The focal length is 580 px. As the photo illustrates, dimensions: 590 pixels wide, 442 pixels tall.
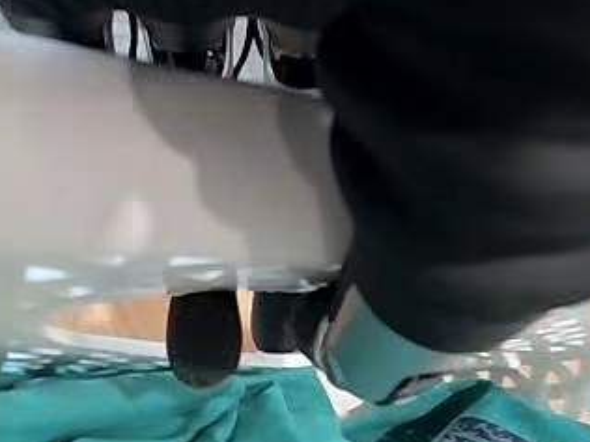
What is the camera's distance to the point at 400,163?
62 mm

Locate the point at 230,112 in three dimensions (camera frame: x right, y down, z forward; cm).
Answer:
(-0.9, -1.4, 7.9)

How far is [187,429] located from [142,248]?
9.8cm

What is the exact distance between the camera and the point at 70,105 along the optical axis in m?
0.070

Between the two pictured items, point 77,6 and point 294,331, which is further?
point 294,331

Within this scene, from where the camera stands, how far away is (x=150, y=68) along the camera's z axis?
76 millimetres

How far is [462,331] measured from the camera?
79 mm

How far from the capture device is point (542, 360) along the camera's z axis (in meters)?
0.238

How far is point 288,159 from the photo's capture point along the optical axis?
0.081 meters

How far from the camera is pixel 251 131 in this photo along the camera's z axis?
7.9cm

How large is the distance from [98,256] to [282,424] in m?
0.115

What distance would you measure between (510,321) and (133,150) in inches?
2.07

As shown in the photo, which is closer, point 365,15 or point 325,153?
point 365,15

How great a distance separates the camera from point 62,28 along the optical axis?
8.5cm

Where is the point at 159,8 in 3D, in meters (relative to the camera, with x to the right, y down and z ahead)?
(-0.018, -0.027, 0.078)

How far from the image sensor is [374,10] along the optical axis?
5.4cm

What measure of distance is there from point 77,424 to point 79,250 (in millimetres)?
93

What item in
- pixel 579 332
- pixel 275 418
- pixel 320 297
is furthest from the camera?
pixel 579 332

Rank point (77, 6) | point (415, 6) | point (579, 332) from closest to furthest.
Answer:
1. point (415, 6)
2. point (77, 6)
3. point (579, 332)

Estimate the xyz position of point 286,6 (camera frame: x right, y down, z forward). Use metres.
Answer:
(-0.001, -0.025, 0.072)

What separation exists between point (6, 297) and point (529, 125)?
7.6 cm
